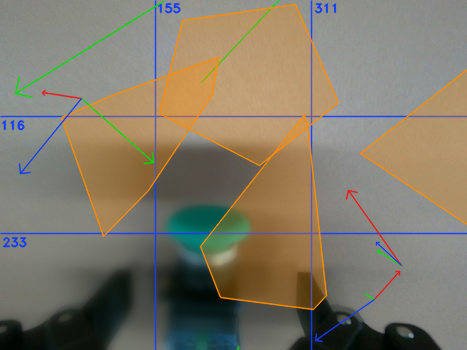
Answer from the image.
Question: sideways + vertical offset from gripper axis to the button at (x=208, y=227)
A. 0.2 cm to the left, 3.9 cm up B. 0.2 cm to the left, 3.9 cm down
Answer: A. 0.2 cm to the left, 3.9 cm up

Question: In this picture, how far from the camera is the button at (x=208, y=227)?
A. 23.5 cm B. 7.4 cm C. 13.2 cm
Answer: C. 13.2 cm

